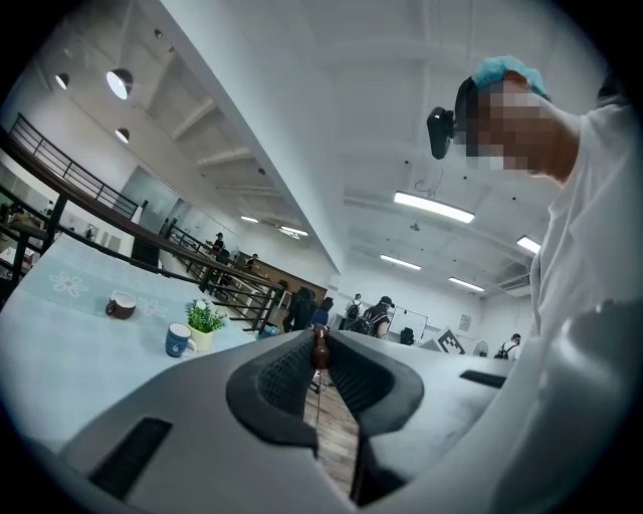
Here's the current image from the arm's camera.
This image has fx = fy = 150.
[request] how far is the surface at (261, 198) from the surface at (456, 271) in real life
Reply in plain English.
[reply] Roughly 7.72 m in a straight line.
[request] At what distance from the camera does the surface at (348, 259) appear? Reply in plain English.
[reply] Around 5.97 m.
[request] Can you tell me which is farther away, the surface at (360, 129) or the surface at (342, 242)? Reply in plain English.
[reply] the surface at (342, 242)
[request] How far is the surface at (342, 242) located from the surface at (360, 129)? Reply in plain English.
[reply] Just about 3.14 m.
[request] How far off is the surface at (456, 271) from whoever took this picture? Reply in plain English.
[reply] About 4.32 m from the camera.
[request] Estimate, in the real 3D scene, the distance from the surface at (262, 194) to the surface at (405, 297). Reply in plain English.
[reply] It's about 6.33 m.
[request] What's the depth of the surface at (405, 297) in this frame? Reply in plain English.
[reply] Roughly 5.00 m.
